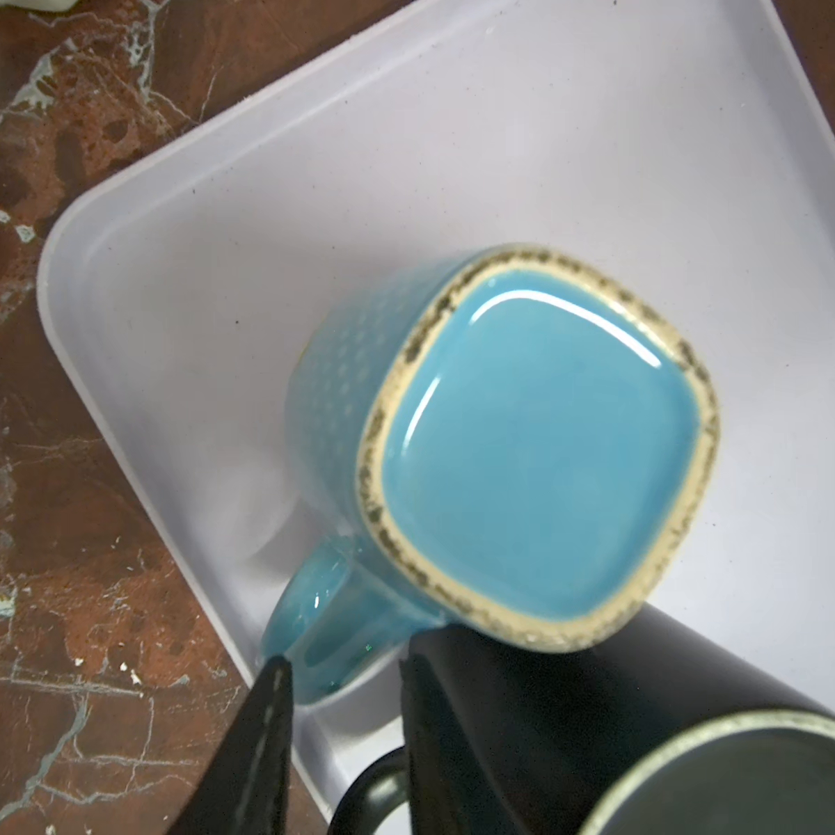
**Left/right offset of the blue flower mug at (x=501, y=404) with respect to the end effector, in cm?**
2.3 cm to the right

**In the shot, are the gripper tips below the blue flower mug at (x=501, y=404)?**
yes

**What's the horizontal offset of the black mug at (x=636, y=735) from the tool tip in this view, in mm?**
52 mm to the right

